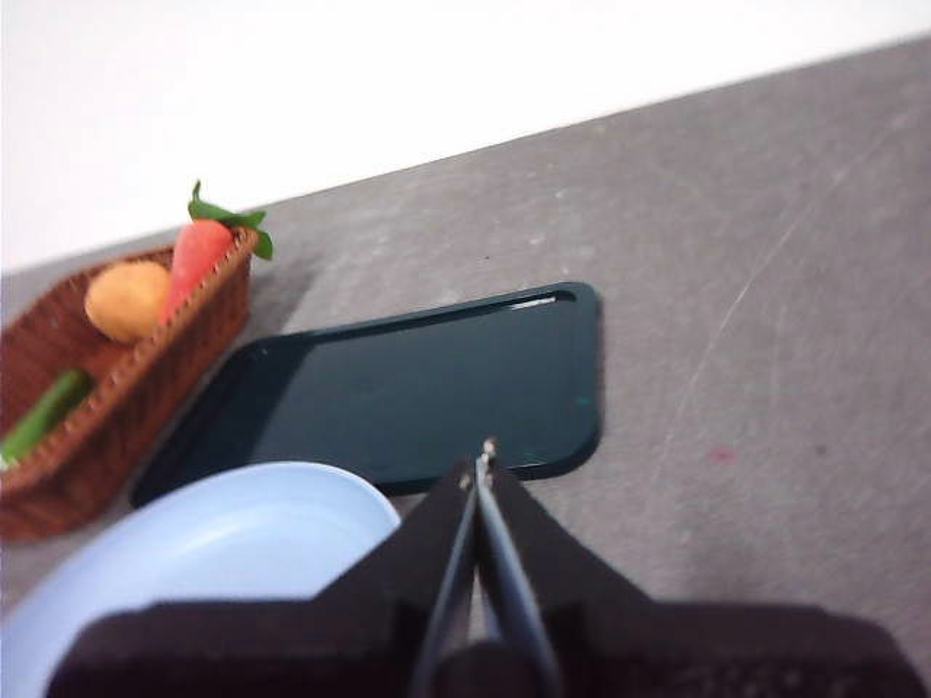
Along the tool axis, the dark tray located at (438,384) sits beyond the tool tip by 23.2 centimetres.
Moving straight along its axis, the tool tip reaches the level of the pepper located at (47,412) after 26.0 centimetres.
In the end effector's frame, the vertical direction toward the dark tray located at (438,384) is down.
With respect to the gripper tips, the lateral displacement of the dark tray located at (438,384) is 2.2 centimetres left.
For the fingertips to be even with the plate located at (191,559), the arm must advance 15.0 centimetres.
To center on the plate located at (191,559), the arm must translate left.
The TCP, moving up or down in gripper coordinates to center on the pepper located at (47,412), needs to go 11.8 centimetres down.
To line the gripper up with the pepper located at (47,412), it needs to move 27.2 centimetres left.
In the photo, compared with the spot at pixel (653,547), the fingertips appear higher.
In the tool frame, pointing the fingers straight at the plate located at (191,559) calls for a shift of 14.1 centimetres left and 14.3 centimetres down.
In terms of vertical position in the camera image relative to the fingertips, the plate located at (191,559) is further down.
